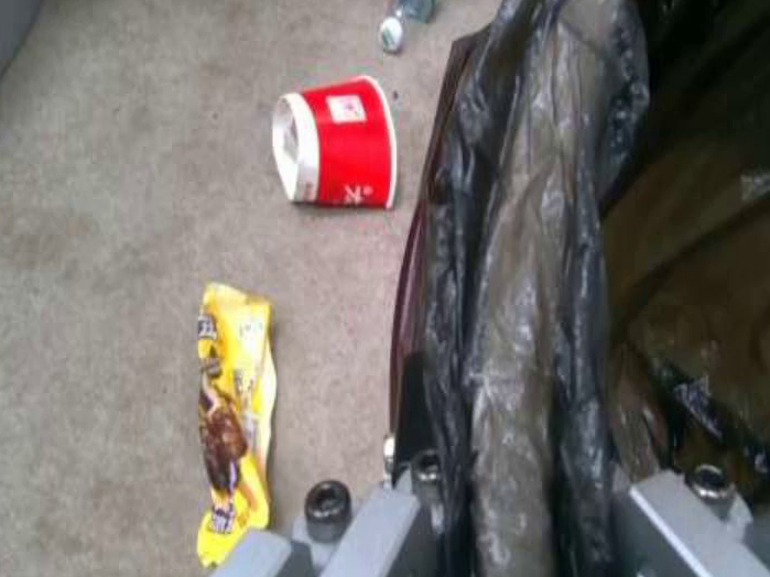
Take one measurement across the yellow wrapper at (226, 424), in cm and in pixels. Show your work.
Actual size ≈ 5.8 cm
Edges: (199, 424), (270, 424)
Apparent size = 270 − 199 = 71 px
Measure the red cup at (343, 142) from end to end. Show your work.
Actual size ≈ 14.6 cm
Edges: (272, 142), (396, 142)
Apparent size = 396 − 272 = 124 px
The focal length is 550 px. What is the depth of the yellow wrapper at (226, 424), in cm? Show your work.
Distance from the camera = focal length × actual size / apparent size = 550 × 5.8 / 71 = 44.9 cm
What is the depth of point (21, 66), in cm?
71.2
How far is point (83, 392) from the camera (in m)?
0.475
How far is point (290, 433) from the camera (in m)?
0.478
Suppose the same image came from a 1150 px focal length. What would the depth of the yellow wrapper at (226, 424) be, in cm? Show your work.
Distance from the camera = focal length × actual size / apparent size = 1150 × 5.8 / 71 = 93.9 cm
